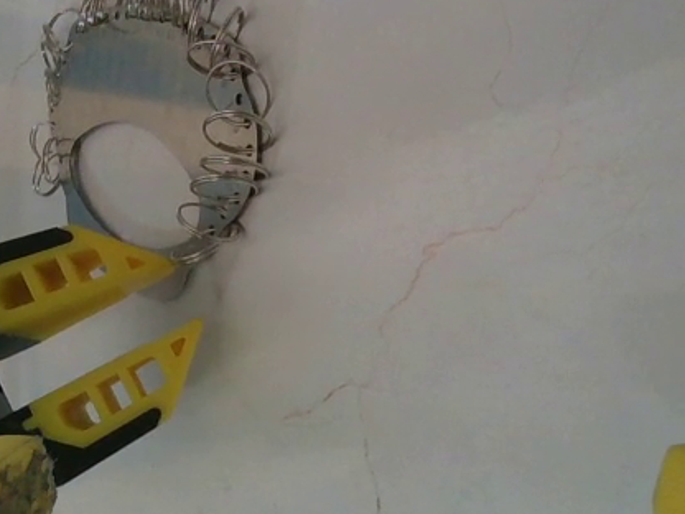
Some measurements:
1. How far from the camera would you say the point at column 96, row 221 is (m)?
0.308 m
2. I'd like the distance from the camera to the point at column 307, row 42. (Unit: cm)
20.1 cm
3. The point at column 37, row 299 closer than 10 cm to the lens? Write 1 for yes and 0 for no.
0
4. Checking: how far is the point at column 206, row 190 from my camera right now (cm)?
24.1 cm
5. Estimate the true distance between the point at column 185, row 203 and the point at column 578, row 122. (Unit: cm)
16.0 cm
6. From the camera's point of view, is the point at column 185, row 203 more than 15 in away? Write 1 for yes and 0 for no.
0
